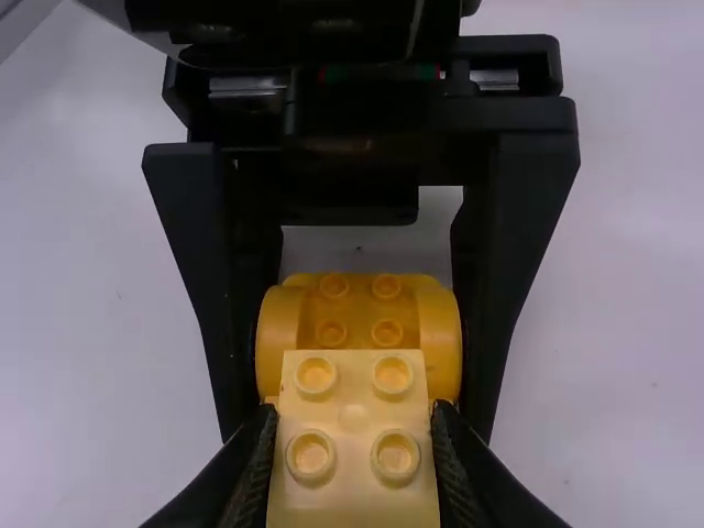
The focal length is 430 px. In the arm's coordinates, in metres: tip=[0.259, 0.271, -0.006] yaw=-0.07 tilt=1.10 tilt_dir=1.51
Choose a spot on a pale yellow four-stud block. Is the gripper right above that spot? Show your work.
Pale yellow four-stud block: pixel (352, 441)
Spot straight below the gripper: (356, 427)
Error right in the image ≈ -0.001 m
Error up in the image ≈ -0.005 m
Image right, in the arm's axes = (cos(yaw), sin(yaw)) = (cos(-0.07), sin(-0.07)) = (0.998, -0.070)
Image up, in the arm's axes = (-sin(yaw), cos(yaw)) = (0.070, 0.998)
Move = error right × image right + error up × image up = -0.001 × (0.998, -0.070) + (-0.005) × (0.070, 0.998) = (-0.001, -0.005) m
Goal = tip + move = (0.259, 0.271) + (-0.001, -0.005) = (0.258, 0.266) m
Length of the move = √((-0.001)² + (-0.005)²) = 0.005 m
Lined up (within 0.02 m)? 0.005 < 0.02, so yes
